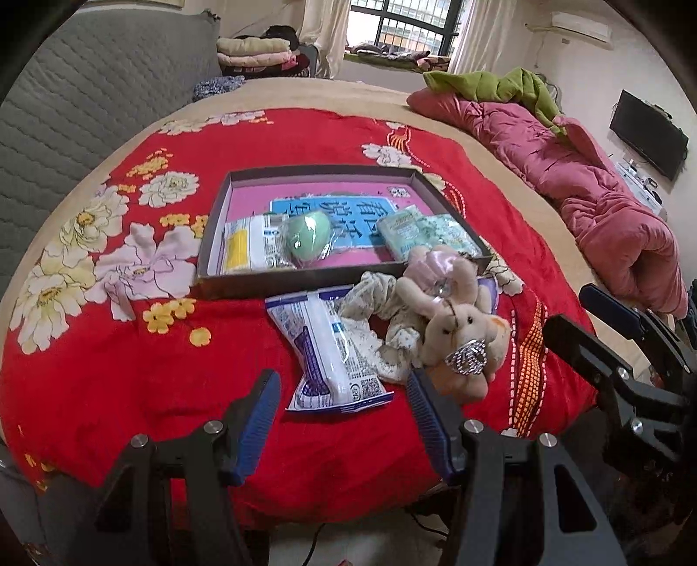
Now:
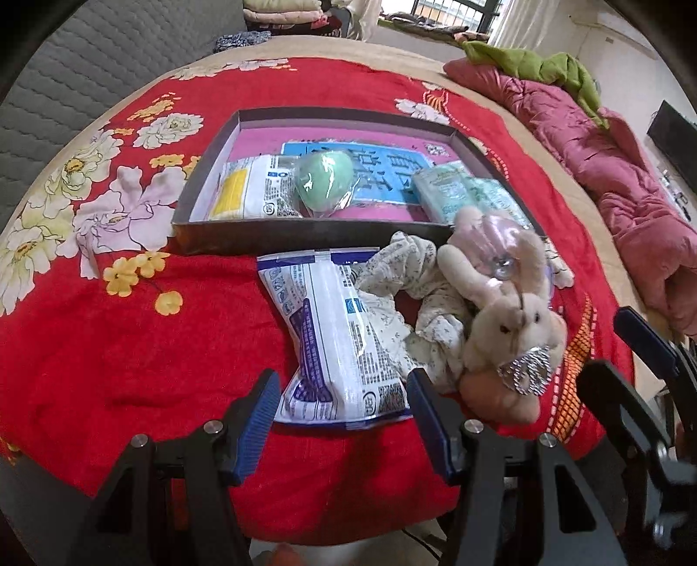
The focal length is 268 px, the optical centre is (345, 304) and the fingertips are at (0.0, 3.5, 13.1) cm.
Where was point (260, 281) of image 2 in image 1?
[269, 316]
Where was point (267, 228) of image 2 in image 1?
[270, 277]
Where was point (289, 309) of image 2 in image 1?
[293, 335]
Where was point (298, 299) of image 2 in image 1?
[299, 326]
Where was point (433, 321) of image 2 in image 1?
[397, 334]
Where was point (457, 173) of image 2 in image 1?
[411, 217]
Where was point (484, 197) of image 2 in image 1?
[433, 234]
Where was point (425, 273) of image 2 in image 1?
[389, 300]
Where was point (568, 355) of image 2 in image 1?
[524, 349]
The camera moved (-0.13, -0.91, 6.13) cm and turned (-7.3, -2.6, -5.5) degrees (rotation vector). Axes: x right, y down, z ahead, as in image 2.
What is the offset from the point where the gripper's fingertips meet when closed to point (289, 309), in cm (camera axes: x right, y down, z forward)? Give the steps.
Same point in image 1: (293, 335)
Lens distortion: too large to triangulate
Depth by eye ≈ 14.4 cm
Right of the camera = (x - centre x) * depth / focal length = (289 - 345) * 14.4 / 268 = -3.0 cm
Down from the camera = (y - centre y) * depth / focal length = (309 - 304) * 14.4 / 268 = 0.3 cm
Offset = (right, down, depth) - fingertips = (-3.0, 0.3, 14.4) - (0.0, 3.5, 13.1) = (-3.0, -3.2, 1.3) cm
Between the fingers? no
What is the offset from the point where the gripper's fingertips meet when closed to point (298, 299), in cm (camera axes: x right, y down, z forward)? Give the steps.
Same point in image 1: (299, 326)
Lens distortion: small
Corrected for the turn = (299, 326) rotated by (7.3, 2.6, 5.5) degrees = (311, 288)
Shift in x = 311 - 298 = 13 px
Pixels from centre = 311 - 345 = -34 px
Depth = (focal length * move right - pixels from centre * move ahead) / shift = (268 * (-0.13) - (-34) * 6.13) / 13 = (-34.84 - (-208.42)) / 13 = 173.58 / 13 = 13.4 cm
Right of the camera = (x - centre x) * depth / focal length = (298 - 345) * 13.4 / 268 = -2.4 cm
Down from the camera = (y - centre y) * depth / focal length = (299 - 304) * 13.4 / 268 = -0.2 cm
Offset = (right, down, depth) - fingertips = (-2.4, -0.2, 13.4) - (0.0, 3.5, 13.1) = (-2.4, -3.7, 0.3) cm
Between the fingers? no
